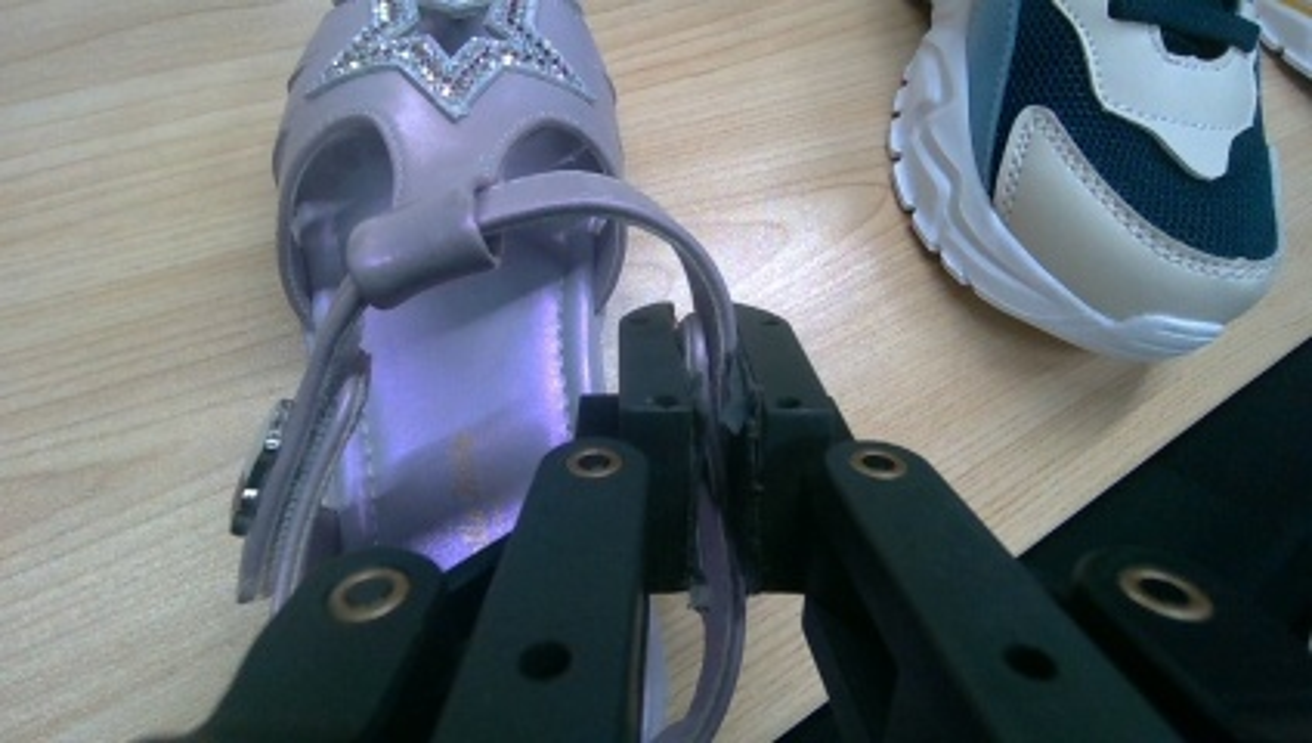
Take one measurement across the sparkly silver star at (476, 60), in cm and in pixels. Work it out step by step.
Actual span ≈ 3.9 cm
Edges: (332, 60), (564, 60)
Span in the image = 564 − 332 = 232 px
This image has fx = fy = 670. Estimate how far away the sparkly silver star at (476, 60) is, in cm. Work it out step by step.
Depth = focal length × actual span ÷ span in the image = 670 × 3.9 ÷ 232 = 11.3 cm
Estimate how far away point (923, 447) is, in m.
0.165
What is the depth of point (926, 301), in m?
0.183
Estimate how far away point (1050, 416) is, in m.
0.177
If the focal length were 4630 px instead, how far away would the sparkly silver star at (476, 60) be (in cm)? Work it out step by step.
Depth = focal length × actual span ÷ span in the image = 4630 × 3.9 ÷ 232 = 77.8 cm
